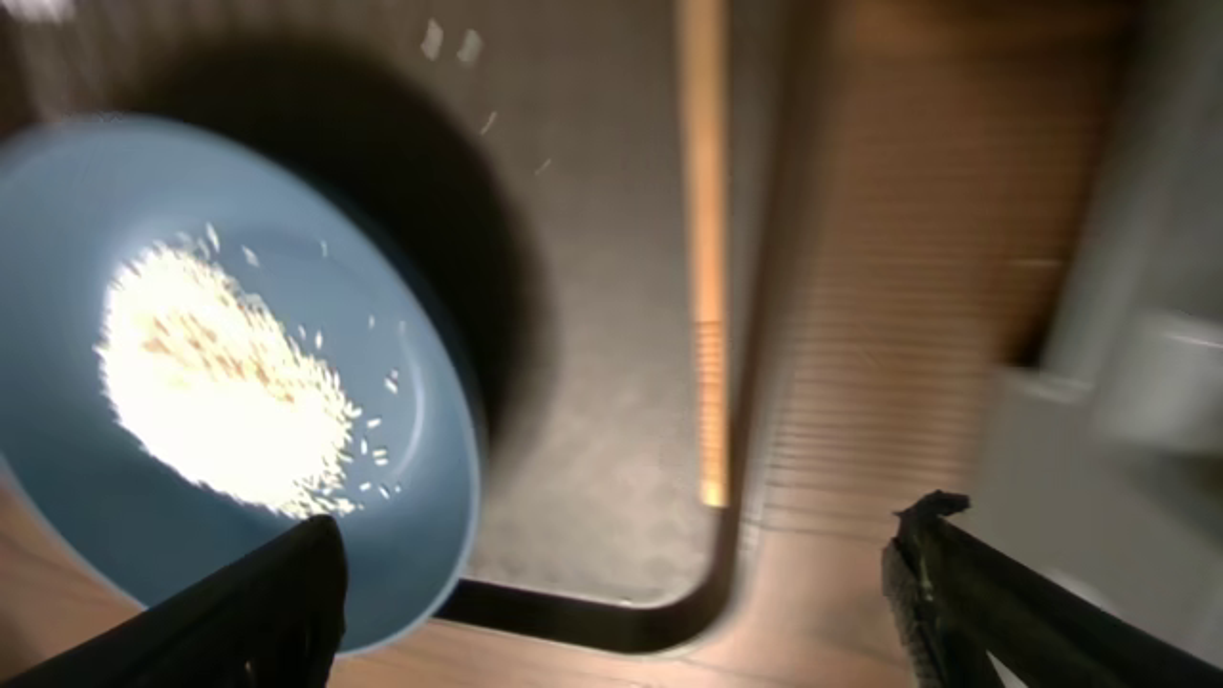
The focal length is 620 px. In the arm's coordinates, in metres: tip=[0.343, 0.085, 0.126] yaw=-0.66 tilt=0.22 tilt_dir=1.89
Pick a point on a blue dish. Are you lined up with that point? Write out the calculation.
Blue dish: at (117, 182)
Spot straight below the gripper: (675, 332)
Gap right in the picture: about -0.186 m
Gap up in the picture: about 0.049 m
Picture right, in the arm's axes = (cos(yaw), sin(yaw)) = (cos(-0.66), sin(-0.66)) = (0.790, -0.613)
Picture up, in the arm's axes = (-sin(yaw), cos(yaw)) = (0.613, 0.790)
Move = gap right * picture right + gap up * picture up = -0.186 * (0.790, -0.613) + 0.049 * (0.613, 0.790) = (-0.117, 0.153) m
Goal = tip + move = (0.343, 0.085) + (-0.117, 0.153) = (0.226, 0.238) m
Distance to move = sqrt((-0.117)^2 + 0.153^2) = 0.193 m
Lined up (within 0.02 m)? 0.193 >= 0.02, so no
